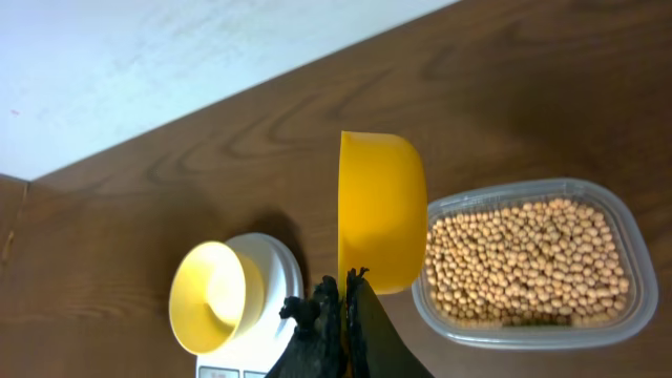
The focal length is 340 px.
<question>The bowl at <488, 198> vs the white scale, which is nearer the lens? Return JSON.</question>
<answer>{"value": "bowl"}</answer>
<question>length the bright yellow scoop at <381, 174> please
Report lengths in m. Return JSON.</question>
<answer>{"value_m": 0.057}</answer>
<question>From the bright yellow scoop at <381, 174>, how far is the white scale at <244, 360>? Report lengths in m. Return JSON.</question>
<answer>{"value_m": 0.371}</answer>
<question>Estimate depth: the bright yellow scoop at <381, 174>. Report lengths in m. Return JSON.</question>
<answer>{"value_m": 0.116}</answer>
